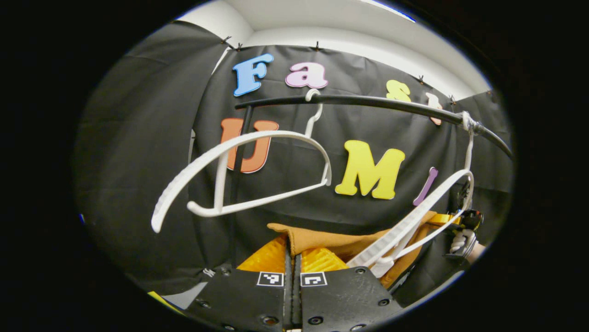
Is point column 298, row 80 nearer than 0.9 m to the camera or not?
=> yes
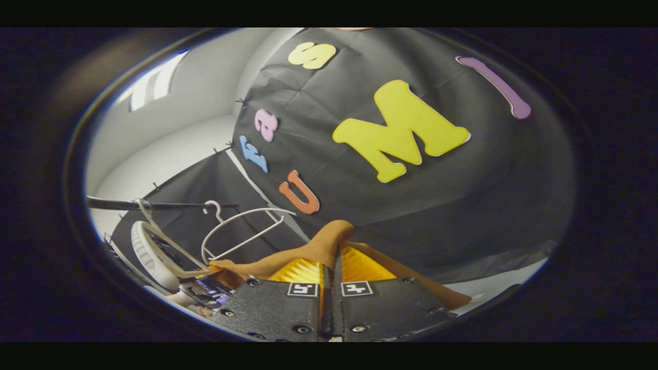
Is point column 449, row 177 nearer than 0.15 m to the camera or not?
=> no
